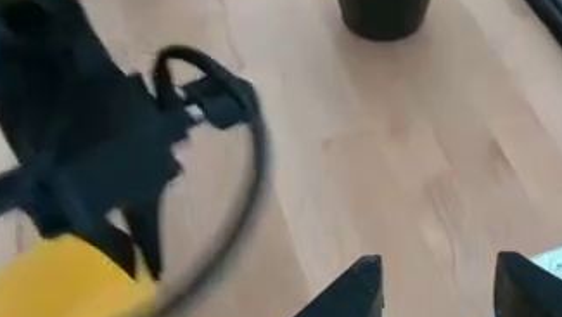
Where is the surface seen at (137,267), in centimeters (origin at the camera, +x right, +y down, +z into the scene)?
(-7.9, 6.2, 33.2)

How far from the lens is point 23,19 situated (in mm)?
257

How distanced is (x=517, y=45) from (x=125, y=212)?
1.286ft

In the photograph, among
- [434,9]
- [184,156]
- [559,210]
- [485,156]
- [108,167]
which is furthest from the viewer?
[434,9]

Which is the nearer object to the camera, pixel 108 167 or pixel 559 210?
pixel 108 167

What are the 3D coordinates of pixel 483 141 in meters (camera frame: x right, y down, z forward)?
(0.170, -0.015, 0.452)

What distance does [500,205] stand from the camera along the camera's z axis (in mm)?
414

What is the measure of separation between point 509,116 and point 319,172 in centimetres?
17.3

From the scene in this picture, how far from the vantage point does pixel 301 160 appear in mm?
462

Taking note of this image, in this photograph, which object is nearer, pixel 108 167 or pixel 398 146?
pixel 108 167

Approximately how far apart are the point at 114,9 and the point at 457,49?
34.3cm

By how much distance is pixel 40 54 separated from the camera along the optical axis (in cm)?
26.0

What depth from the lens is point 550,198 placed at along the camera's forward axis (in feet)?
1.35

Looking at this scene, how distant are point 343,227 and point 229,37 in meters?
0.24

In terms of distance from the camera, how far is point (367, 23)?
0.52 m

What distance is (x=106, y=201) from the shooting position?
25.9 centimetres

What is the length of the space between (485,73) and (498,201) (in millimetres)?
140

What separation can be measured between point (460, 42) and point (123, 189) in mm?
378

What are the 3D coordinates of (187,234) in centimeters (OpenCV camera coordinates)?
(-6.7, 5.7, 43.3)

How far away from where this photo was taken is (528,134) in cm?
44.9

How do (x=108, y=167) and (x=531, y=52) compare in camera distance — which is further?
(x=531, y=52)

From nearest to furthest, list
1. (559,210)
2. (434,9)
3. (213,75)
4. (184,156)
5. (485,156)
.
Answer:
1. (213,75)
2. (559,210)
3. (485,156)
4. (184,156)
5. (434,9)

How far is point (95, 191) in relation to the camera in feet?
0.82
